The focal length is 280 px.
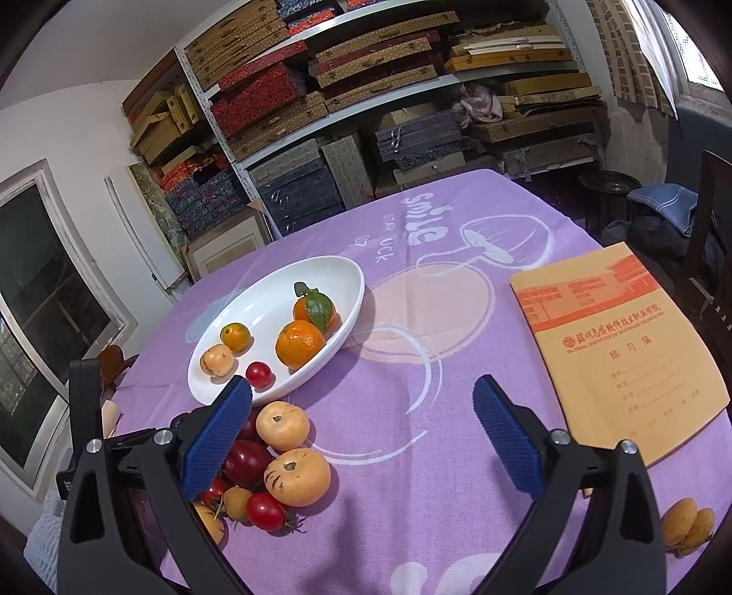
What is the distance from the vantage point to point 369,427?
199 mm

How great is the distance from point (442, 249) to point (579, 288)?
7.62 inches

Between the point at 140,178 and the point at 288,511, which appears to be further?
the point at 140,178

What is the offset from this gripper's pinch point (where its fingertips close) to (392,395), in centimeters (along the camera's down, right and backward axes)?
(3.8, 2.3, -8.6)

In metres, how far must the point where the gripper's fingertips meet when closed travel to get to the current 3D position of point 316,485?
0.088

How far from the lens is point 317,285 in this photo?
38.9cm

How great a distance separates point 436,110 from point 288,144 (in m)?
0.758

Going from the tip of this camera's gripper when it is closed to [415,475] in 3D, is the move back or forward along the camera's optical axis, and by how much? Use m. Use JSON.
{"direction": "forward", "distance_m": 0.025}

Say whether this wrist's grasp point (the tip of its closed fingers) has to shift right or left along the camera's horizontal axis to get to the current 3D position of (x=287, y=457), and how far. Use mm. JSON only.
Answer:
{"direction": "left", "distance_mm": 52}

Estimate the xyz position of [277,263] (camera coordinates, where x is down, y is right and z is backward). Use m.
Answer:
(-0.083, -0.182, -0.585)

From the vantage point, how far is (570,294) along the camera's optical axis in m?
0.201

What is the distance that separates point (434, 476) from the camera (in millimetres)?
149

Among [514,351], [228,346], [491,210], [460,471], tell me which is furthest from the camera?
[491,210]

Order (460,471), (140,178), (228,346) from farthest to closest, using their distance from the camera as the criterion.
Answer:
(140,178)
(228,346)
(460,471)

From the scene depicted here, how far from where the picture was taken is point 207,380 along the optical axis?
30.5 cm

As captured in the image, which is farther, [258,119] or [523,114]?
[258,119]

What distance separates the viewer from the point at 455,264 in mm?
320

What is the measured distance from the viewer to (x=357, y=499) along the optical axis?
154 mm

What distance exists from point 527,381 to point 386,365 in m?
0.121

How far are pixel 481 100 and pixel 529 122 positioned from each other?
0.280m

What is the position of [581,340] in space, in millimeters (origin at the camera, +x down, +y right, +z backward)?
(29, 168, -165)

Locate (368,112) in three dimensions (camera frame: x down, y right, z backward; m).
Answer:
(-0.944, 0.034, -1.176)

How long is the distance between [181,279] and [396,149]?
1.458m

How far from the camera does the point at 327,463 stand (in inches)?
6.47

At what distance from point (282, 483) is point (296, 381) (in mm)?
95

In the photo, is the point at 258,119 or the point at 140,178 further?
the point at 140,178

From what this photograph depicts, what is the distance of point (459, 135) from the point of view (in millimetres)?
1087
